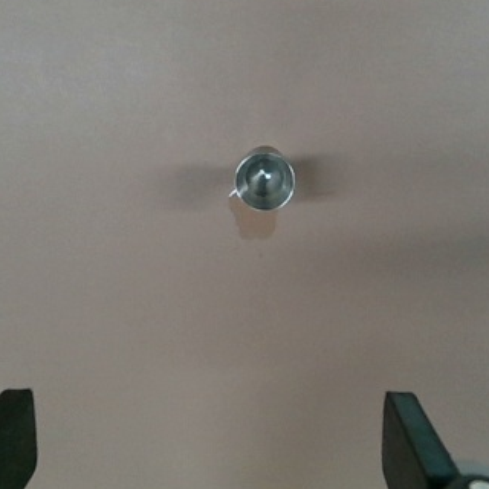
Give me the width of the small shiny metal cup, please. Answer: About 5.3 cm
